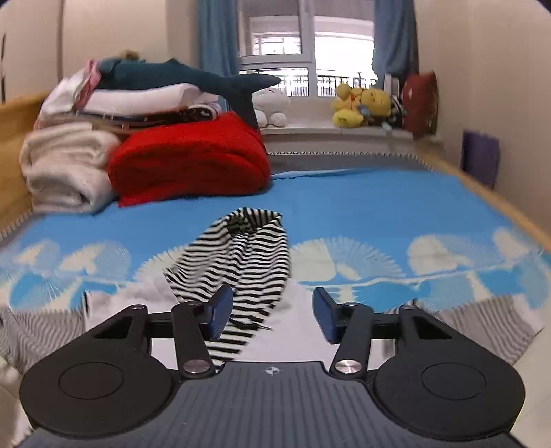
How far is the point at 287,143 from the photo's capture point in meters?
1.26

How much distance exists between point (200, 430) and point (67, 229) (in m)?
1.01

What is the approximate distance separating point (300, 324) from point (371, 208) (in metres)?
0.47

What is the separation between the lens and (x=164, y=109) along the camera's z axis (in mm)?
788

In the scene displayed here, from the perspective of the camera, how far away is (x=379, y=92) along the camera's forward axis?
3.893 feet

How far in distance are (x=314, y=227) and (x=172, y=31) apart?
4.441 ft

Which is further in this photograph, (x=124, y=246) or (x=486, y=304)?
(x=124, y=246)

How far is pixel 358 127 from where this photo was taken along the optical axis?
4.067 feet

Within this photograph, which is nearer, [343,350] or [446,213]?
[343,350]

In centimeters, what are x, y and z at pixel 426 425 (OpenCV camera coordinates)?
(3.0, 3.8, 3.3)

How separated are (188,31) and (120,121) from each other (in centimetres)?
100.0

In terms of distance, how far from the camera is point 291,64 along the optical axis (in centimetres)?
179.0

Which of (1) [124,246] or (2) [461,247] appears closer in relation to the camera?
(2) [461,247]

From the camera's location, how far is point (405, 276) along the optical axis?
0.46 metres

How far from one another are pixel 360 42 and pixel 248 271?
7.166ft

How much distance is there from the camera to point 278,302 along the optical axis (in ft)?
1.37

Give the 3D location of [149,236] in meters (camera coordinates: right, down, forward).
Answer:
(-0.345, 0.011, 0.662)

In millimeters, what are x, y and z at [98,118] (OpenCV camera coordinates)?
(-689, -448, 774)

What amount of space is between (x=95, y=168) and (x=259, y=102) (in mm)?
861

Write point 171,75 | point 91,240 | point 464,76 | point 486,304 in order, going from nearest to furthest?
point 486,304, point 91,240, point 171,75, point 464,76

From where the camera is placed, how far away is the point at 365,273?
48.3 cm

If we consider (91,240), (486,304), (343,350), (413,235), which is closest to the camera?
(343,350)

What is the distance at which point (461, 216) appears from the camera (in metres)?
0.65
